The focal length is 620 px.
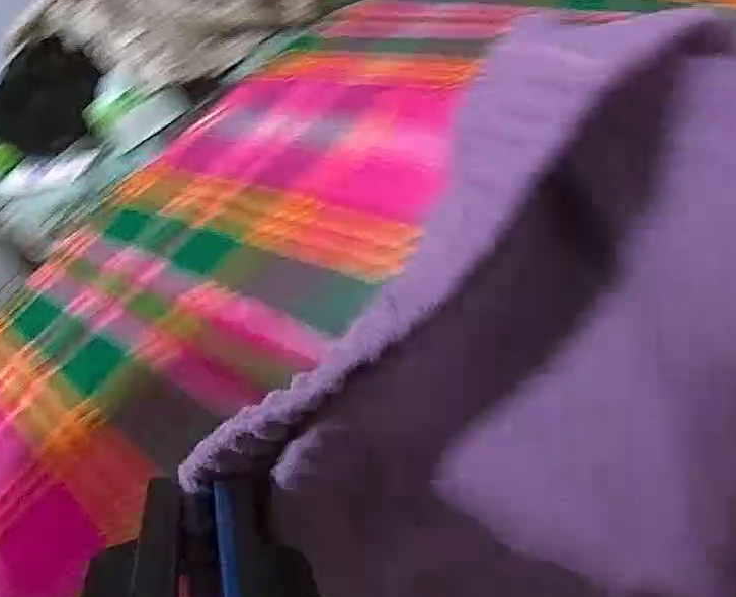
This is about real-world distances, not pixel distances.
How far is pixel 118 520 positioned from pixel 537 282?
15.8 cm

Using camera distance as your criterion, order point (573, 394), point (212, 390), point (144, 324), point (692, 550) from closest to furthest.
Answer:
point (692, 550)
point (573, 394)
point (212, 390)
point (144, 324)

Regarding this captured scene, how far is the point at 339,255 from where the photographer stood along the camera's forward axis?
0.838 feet

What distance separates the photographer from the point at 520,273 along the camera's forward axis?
15.3 centimetres

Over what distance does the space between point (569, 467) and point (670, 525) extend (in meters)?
0.029

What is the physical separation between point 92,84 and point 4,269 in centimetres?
39.4

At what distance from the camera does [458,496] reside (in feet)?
0.439

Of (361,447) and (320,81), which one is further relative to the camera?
(320,81)

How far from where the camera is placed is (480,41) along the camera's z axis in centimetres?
35.0

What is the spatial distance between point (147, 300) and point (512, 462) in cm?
20.3

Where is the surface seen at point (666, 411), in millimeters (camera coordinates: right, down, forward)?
(73, 25, 135)

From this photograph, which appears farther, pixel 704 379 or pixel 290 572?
pixel 704 379

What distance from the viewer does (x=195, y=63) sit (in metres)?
0.780

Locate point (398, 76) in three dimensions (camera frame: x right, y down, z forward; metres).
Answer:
(0.023, -0.129, 0.349)

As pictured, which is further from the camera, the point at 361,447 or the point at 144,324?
the point at 144,324

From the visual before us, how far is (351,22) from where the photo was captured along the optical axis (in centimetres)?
43.1

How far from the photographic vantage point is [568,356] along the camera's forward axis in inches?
5.82

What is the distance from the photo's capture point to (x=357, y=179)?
0.290 m

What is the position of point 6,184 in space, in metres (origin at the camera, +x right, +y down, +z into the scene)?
(-0.539, -0.184, 0.818)

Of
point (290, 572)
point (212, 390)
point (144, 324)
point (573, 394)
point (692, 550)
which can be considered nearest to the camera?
point (290, 572)

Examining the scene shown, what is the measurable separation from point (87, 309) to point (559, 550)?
258 millimetres

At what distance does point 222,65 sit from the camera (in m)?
0.809

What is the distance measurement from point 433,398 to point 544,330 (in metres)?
0.034
